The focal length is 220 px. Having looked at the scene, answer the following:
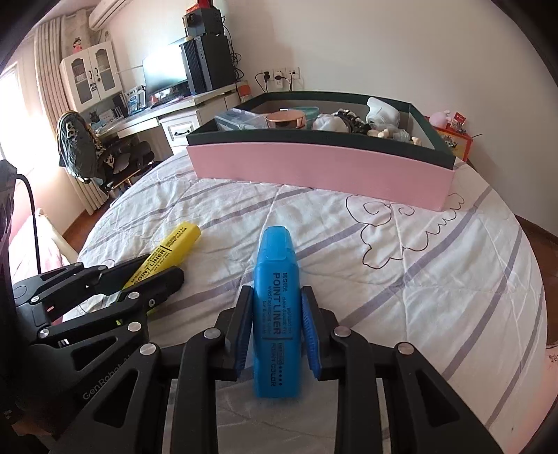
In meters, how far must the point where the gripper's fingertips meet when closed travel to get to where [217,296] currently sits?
0.04

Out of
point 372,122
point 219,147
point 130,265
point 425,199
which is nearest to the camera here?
point 130,265

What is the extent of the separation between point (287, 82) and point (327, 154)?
1269 mm

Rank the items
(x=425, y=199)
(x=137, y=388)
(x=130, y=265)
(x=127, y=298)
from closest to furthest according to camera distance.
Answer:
(x=137, y=388) < (x=127, y=298) < (x=130, y=265) < (x=425, y=199)

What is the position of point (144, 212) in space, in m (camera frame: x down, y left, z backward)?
(-0.030, 0.149, -0.212)

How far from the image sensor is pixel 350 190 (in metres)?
0.19

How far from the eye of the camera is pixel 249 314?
0.10 metres

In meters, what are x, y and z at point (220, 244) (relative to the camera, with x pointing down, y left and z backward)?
(0.004, 0.042, -0.164)

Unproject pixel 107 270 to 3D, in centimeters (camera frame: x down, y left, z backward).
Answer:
(2.2, 12.0, -11.8)

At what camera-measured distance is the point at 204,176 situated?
0.25m

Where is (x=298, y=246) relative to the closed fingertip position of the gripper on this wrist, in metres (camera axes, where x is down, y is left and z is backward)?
(-0.032, -0.016, -0.025)

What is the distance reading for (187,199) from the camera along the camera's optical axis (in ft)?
0.71

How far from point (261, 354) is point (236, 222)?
11.5 centimetres

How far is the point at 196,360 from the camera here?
2.37 inches

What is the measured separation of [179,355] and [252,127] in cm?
21.2

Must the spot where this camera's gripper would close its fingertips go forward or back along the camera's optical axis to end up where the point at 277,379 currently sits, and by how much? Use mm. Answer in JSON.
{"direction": "back", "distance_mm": 42}

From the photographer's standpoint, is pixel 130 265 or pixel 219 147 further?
pixel 219 147

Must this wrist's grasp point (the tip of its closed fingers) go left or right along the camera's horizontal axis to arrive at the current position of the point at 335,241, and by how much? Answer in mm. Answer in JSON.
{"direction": "right", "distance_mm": 43}

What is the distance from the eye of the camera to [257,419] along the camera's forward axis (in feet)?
0.26

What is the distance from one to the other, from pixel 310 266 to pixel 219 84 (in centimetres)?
129.1

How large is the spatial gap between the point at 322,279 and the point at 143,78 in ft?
7.43

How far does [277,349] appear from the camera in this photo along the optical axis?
0.09 meters

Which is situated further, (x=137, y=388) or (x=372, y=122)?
(x=372, y=122)

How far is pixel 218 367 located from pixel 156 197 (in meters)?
0.23

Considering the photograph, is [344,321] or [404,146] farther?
[404,146]

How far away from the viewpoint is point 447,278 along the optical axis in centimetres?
11.3

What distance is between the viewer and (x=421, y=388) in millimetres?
46
